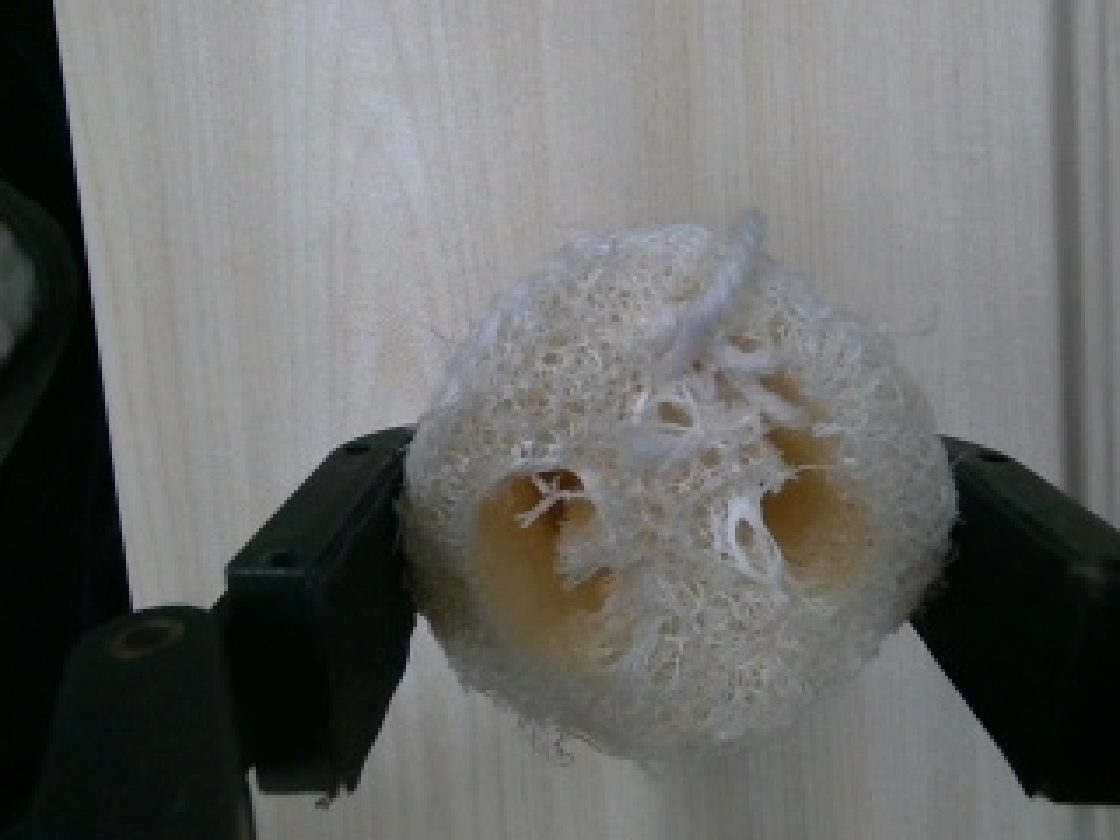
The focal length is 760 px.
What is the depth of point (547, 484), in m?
0.072
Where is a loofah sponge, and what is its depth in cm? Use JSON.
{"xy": [677, 498], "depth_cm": 6.9}
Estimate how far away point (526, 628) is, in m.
0.074
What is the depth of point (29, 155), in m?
0.267
